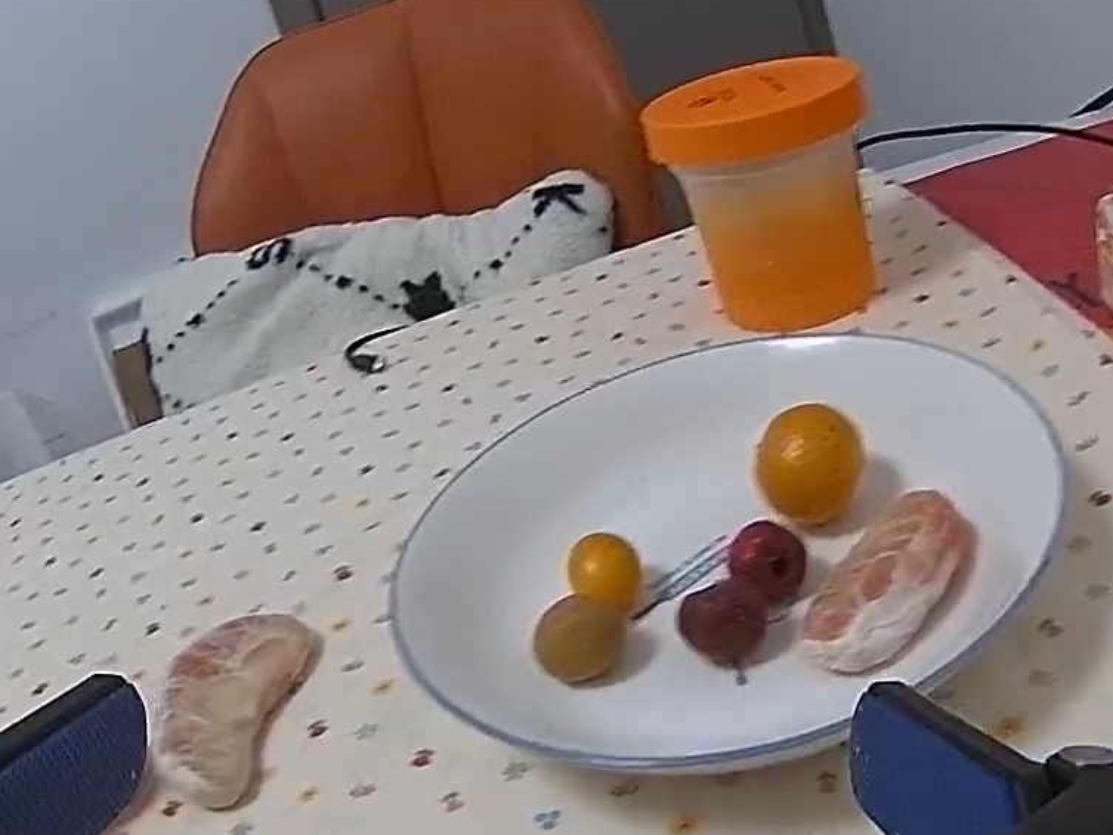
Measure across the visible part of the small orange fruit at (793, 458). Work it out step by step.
Real size ≈ 3.5 cm
Edges: (757, 446), (858, 480)
Apparent size = √((858 − 757)² + (480 − 446)²) = 107 px
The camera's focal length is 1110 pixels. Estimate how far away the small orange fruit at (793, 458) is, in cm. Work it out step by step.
Distance from the camera = focal length × real size ÷ apparent size = 1110 × 3.5 ÷ 107 = 36.3 cm
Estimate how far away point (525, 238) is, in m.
0.945
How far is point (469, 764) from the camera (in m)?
0.321
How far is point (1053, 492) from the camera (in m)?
0.276
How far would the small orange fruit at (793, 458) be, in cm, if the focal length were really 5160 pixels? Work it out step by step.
Distance from the camera = focal length × real size ÷ apparent size = 5160 × 3.5 ÷ 107 = 168.8 cm
